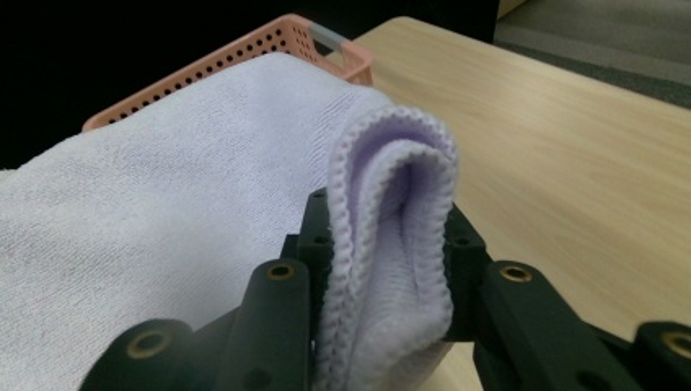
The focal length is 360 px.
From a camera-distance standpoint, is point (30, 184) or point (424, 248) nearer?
point (424, 248)

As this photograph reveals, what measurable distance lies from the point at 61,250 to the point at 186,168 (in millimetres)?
58

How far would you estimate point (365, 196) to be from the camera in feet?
0.249

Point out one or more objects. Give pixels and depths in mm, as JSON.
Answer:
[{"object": "towel", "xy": [391, 237], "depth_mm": 90}]

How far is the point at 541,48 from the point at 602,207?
1.505 meters

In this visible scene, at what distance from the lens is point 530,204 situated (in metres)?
0.287

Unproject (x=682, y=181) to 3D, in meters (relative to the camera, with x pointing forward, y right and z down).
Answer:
(0.265, 0.254, -0.010)

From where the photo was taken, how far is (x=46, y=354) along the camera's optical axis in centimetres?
10.7

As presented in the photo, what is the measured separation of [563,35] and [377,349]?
6.036 feet

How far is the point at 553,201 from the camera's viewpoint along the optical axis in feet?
0.929

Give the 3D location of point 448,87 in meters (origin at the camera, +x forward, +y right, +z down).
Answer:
(0.415, 0.122, -0.127)

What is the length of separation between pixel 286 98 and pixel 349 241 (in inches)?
4.63

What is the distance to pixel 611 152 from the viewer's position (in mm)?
298

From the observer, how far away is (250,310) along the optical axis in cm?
6.0

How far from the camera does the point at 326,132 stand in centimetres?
16.1

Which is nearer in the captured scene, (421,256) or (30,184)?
(421,256)

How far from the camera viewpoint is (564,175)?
29.6 centimetres

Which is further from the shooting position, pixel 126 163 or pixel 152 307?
pixel 126 163
